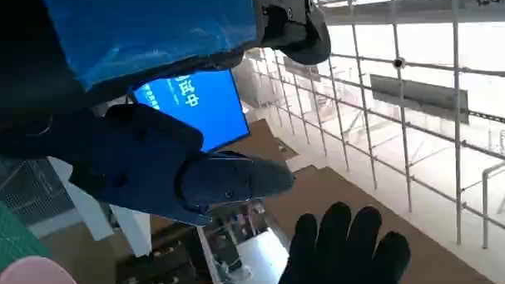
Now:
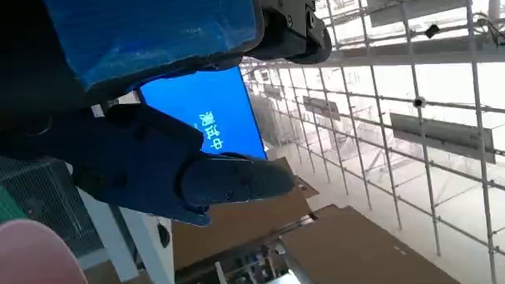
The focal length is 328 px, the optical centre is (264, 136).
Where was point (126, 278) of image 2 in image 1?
[101, 237]
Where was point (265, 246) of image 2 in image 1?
[245, 205]
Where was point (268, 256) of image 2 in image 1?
[248, 215]
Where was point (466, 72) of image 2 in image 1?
[447, 31]
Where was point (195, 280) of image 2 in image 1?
[176, 239]
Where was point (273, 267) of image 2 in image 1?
[253, 226]
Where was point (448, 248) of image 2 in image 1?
[420, 205]
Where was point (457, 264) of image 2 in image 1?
[427, 220]
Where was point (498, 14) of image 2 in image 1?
out of view
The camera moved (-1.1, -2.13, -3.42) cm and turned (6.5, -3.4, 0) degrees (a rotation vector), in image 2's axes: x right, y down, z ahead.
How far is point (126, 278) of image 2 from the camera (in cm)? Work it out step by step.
In image 1: (101, 237)
Lens distortion: small
Corrected for the turn = (101, 237) rotated by (-6.5, 3.4, 0) degrees = (118, 276)
Parallax in x = 118 − 126 = -8 px, too small to triangulate
Estimated depth ≈ 100.1 cm
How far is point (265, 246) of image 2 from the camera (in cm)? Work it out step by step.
In image 1: (245, 205)
Lens distortion: small
Corrected for the turn = (245, 205) rotated by (-6.5, 3.4, 0) degrees = (264, 245)
Parallax in x = 264 − 265 = -1 px, too small to triangulate
Estimated depth ≈ 362.1 cm
